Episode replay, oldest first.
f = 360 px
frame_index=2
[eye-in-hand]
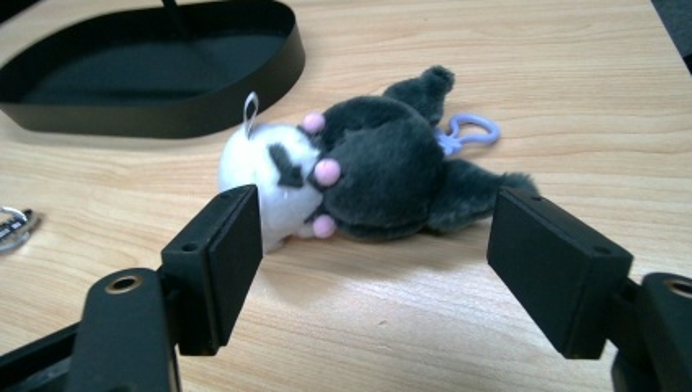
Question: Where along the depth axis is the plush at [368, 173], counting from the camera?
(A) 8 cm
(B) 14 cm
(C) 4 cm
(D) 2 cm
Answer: B

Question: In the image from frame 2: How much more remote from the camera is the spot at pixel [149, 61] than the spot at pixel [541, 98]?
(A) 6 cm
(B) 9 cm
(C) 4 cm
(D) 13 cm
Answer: D

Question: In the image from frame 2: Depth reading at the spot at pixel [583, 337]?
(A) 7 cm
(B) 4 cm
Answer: A

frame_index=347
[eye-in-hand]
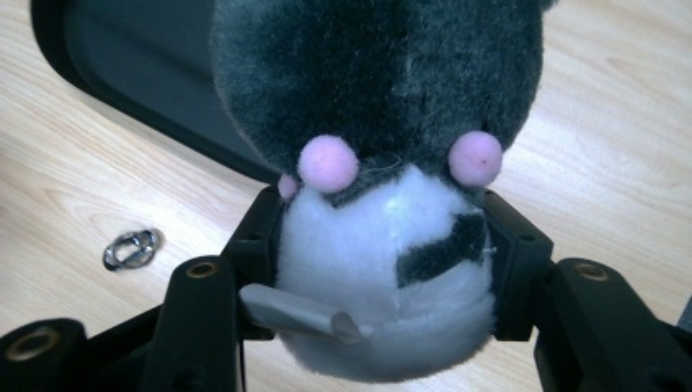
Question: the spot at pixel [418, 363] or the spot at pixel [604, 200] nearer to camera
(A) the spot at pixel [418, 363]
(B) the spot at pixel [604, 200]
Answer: A

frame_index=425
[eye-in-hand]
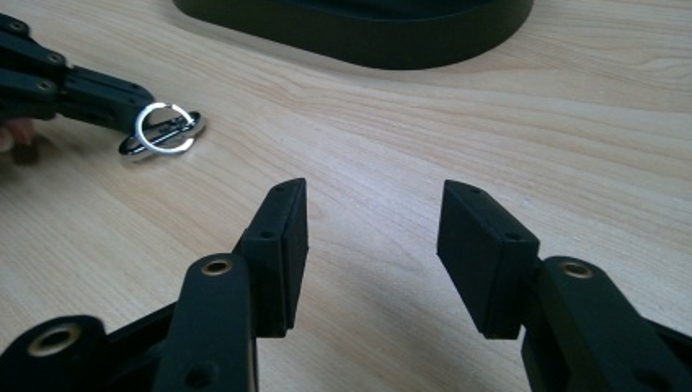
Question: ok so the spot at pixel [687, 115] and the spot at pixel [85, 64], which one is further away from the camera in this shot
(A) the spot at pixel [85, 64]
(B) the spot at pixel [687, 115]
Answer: A

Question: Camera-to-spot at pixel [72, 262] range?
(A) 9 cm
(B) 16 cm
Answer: B

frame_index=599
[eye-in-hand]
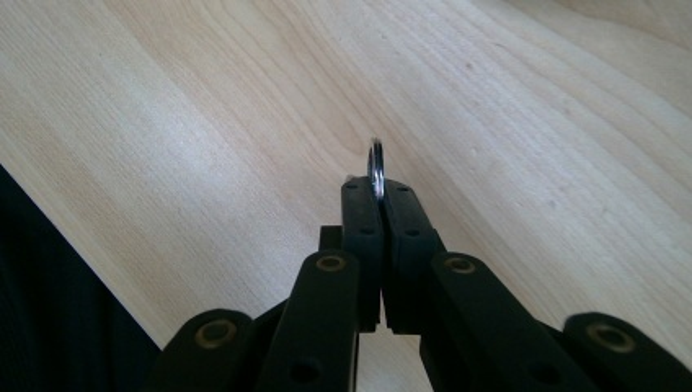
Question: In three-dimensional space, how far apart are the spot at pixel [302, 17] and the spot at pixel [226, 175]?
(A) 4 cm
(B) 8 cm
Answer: B

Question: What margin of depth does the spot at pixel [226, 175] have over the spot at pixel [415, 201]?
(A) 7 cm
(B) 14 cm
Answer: A

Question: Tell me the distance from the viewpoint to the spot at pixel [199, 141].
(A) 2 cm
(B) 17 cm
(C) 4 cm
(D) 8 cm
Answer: B

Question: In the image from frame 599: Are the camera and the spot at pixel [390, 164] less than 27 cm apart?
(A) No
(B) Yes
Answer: B

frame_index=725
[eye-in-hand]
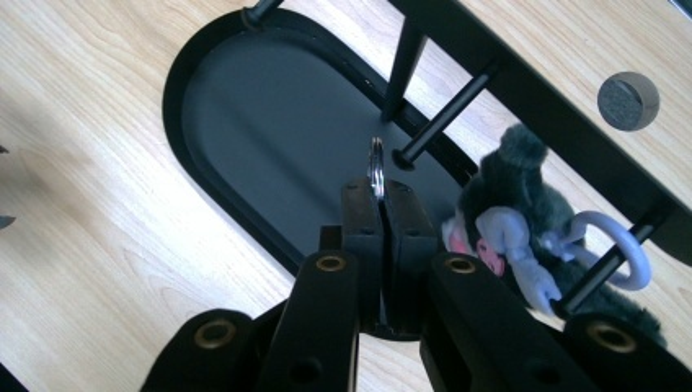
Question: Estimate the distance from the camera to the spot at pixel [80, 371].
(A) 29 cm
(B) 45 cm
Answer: A

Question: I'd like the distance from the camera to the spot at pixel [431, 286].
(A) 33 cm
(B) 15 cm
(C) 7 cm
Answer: C

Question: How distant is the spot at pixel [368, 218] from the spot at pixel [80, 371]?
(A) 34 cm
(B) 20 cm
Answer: A

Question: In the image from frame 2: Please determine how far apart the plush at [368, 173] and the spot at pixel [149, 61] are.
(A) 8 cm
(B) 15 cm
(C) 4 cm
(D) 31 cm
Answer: D

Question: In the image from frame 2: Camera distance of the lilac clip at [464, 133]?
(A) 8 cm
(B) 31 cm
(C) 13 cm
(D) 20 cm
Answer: D

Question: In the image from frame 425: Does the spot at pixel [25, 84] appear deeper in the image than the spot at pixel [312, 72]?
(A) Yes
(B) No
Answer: B

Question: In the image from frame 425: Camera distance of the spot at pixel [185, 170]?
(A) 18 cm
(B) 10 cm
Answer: A

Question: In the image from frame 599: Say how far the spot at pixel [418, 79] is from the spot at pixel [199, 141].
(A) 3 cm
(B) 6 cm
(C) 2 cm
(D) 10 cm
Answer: D

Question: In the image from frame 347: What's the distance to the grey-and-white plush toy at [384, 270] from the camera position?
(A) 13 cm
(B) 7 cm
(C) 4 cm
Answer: B

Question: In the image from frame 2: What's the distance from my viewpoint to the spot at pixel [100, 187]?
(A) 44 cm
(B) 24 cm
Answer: B

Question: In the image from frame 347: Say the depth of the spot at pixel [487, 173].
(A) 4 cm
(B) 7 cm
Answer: B

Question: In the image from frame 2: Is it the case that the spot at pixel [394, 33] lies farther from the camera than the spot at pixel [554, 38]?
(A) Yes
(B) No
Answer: A

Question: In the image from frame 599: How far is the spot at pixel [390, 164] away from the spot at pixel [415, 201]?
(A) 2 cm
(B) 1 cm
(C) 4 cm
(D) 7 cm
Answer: D

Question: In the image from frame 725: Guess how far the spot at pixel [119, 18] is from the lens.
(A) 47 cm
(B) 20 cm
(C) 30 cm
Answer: C

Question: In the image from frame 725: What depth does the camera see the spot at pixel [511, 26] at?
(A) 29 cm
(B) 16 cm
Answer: A

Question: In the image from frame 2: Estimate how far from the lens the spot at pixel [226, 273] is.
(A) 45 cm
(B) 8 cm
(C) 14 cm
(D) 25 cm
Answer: B

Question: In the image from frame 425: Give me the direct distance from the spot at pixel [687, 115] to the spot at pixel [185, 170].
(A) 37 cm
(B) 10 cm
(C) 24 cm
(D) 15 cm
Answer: C

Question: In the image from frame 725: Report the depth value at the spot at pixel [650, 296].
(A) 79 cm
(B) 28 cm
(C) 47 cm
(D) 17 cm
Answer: B

